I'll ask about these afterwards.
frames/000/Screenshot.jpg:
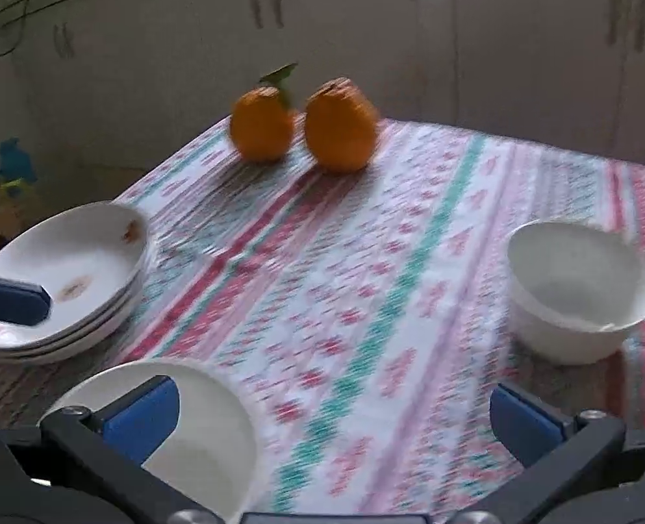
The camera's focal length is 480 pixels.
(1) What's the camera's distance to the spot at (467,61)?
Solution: About 98.3 centimetres from the camera.
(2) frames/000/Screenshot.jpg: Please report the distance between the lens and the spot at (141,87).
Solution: 140.7 centimetres, roughly.
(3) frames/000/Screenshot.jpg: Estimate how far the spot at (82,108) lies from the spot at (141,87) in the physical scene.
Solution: 35.6 centimetres or so.
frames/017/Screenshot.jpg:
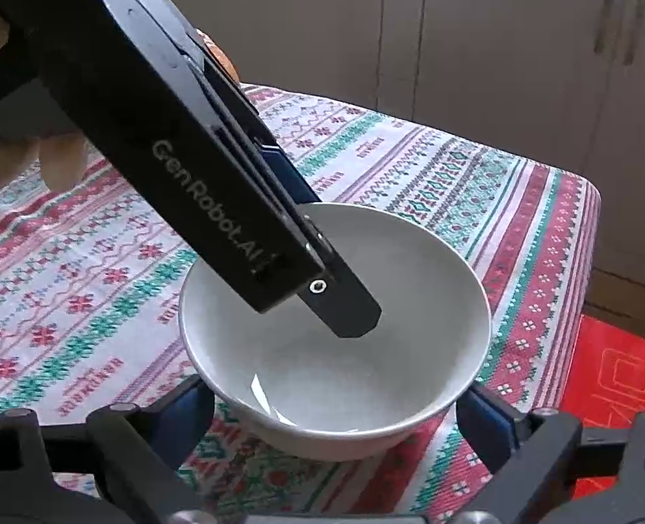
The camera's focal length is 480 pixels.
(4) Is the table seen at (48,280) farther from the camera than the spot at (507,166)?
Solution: no
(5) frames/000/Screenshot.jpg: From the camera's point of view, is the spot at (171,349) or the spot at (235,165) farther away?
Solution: The spot at (235,165) is more distant.
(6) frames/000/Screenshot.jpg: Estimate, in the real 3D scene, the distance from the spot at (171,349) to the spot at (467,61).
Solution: Around 93.5 centimetres.
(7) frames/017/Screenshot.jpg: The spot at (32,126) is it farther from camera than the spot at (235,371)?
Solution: no
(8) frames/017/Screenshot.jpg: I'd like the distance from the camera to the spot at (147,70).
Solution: Roughly 7.7 centimetres from the viewpoint.
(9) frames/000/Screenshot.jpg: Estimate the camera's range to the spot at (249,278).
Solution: Around 38.2 centimetres.
